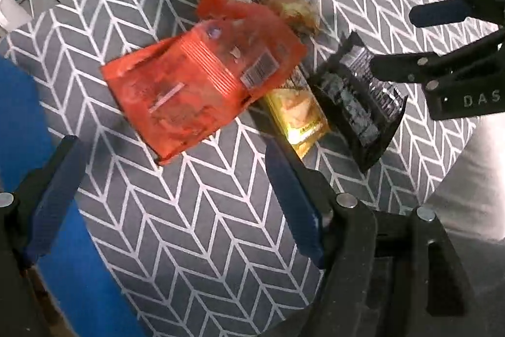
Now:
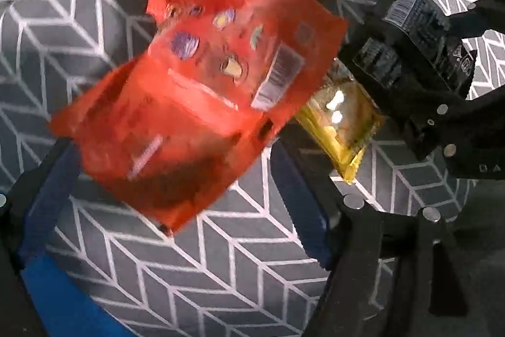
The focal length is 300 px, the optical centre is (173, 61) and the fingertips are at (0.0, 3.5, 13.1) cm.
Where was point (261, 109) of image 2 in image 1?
[245, 84]
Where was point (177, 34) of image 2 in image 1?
[210, 25]
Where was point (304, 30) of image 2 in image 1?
[282, 48]
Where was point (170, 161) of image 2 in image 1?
[182, 103]
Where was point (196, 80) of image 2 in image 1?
[213, 53]
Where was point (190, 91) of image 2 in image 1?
[209, 58]
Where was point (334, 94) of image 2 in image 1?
[294, 95]
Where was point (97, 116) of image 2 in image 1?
[141, 67]
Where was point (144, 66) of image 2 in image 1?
[185, 37]
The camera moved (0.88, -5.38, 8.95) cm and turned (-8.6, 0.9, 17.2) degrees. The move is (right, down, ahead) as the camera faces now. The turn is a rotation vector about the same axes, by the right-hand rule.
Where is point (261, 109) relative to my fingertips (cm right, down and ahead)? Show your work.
Match in image 1: (245, 84)
Lens distortion: small
With the camera's turn undone = (245, 84) rotated by (8.6, -0.9, -17.2) degrees = (237, 18)
Disparity in y = 18 - 109 = -91 px
Pixels from centre = 18 - 61 = -43 px
Depth = (focal length * move down - pixels from centre * move ahead) / disparity = (300 * (-5.38) - (-43) * 8.95) / (-91) = (-1614 - (-384.85)) / (-91) = -1229.15 / (-91) = 13.5 cm
Right of the camera ≈ 4.1 cm
Down from the camera ≈ 2.2 cm
From the fingertips = (right, down, depth) - fingertips = (4.1, 2.2, 13.5) - (0.0, 3.5, 13.1) = (4.1, -1.3, 0.4) cm
Between the fingers? maybe
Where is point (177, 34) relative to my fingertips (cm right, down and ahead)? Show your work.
Match in image 1: (210, 25)
Lens distortion: small
With the camera's turn undone = (210, 25) rotated by (8.6, -0.9, -17.2) degrees = (187, -30)
Disparity in y = -30 - 34 = -64 px
Pixels from centre = -30 - 61 = -91 px
Depth = (focal length * move down - pixels from centre * move ahead) / disparity = (300 * (-5.38) - (-91) * 8.95) / (-64) = (-1614 - (-814.45)) / (-64) = -799.55 / (-64) = 12.5 cm
Right of the camera = (x - centre x) * depth / focal length = (177 - 173) * 12.5 / 300 = 0.2 cm
Down from the camera = (y - centre y) * depth / focal length = (34 - 61) * 12.5 / 300 = -1.1 cm
From the fingertips = (right, down, depth) - fingertips = (0.2, -1.1, 12.5) - (0.0, 3.5, 13.1) = (0.2, -4.6, -0.6) cm
Between the fingers? no
